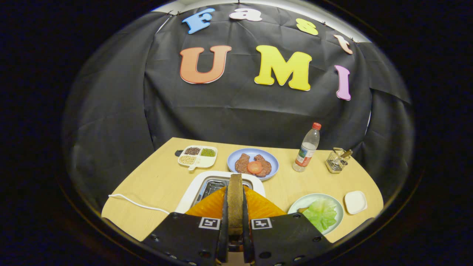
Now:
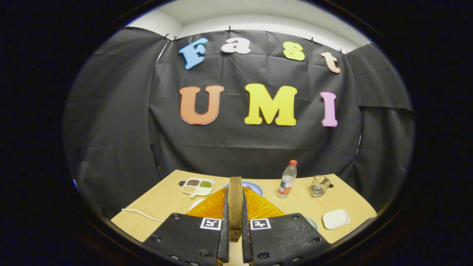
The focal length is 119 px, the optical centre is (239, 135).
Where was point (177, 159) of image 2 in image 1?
[174, 123]
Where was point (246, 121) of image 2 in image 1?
[256, 80]
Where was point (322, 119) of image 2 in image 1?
[336, 90]
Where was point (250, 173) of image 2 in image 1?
[259, 140]
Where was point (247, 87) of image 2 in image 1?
[258, 47]
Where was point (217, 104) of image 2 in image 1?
[224, 63]
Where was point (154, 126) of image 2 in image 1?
[149, 91]
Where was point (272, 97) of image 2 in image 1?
[286, 60]
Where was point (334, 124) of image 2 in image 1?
[348, 98]
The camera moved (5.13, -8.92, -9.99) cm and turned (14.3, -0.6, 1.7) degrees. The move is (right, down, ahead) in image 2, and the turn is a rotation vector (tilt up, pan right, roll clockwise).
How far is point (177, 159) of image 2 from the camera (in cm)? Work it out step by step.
Same point in image 1: (174, 123)
Lens distortion: too large to triangulate
Depth ≈ 80.3 cm
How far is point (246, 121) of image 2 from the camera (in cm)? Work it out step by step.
Same point in image 1: (256, 80)
Lens distortion: too large to triangulate
Depth ≈ 77.3 cm
